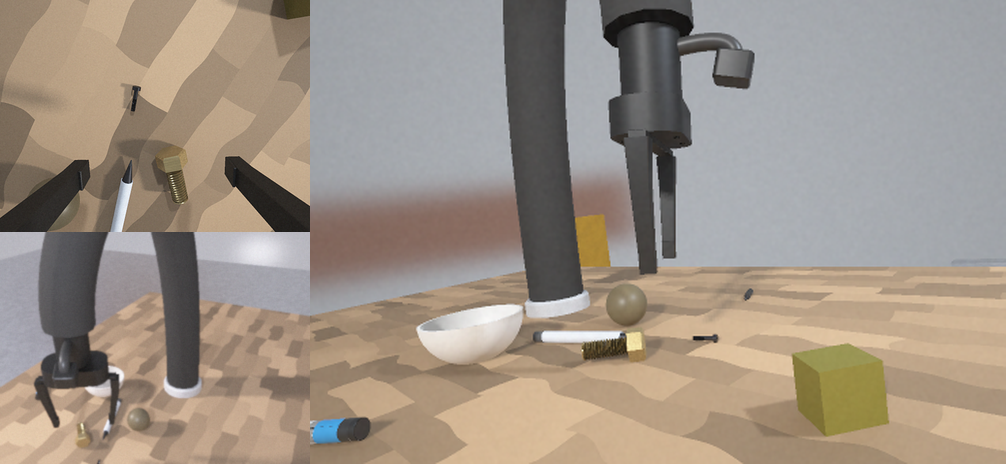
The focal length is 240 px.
What's the distance to the bolt at (x=173, y=166) from the camera position?
Options: 68.8 centimeters | 123.8 centimeters | 38.3 centimeters | 21.3 centimeters
Answer:
21.3 centimeters
I'd like the distance from the camera to the marker at (x=122, y=200).
Options: 12.8 centimeters | 23.7 centimeters | 44.1 centimeters
Answer:
23.7 centimeters
Report the depth value at point (x=122, y=30).
Options: 20.3 centimeters | 14.3 centimeters | 28.9 centimeters
Answer:
20.3 centimeters
